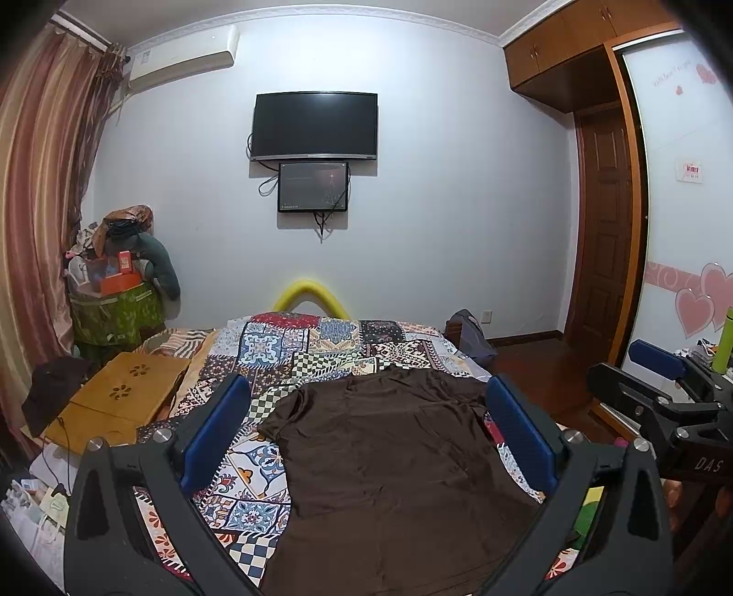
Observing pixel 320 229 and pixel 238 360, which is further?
pixel 320 229

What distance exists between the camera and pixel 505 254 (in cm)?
184.2

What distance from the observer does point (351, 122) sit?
4.584 ft

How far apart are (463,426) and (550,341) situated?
7.157 feet

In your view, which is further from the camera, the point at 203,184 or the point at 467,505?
the point at 203,184

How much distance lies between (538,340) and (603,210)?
4.067 feet

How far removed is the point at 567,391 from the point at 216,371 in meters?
1.872

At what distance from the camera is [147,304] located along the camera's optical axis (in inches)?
51.12

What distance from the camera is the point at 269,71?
4.158 feet

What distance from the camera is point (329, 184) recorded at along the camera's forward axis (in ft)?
4.806

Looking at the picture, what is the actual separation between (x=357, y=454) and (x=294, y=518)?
0.153 meters

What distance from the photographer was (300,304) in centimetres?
167.4

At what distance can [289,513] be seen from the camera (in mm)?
263

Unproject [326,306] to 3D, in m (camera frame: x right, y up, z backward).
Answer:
(-0.250, -0.061, -1.697)

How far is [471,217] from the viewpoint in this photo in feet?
5.674

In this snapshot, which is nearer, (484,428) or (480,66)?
(484,428)

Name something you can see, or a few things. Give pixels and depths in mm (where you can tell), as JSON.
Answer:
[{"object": "dark brown short-sleeved shirt", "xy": [390, 463], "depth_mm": 359}, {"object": "television", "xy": [316, 126], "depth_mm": 1372}, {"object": "patchwork bedspread", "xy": [298, 353], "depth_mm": 768}, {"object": "wooden lap desk", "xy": [124, 399]}]

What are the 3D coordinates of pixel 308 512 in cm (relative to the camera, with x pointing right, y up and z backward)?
(-7.1, -25.6, -25.5)
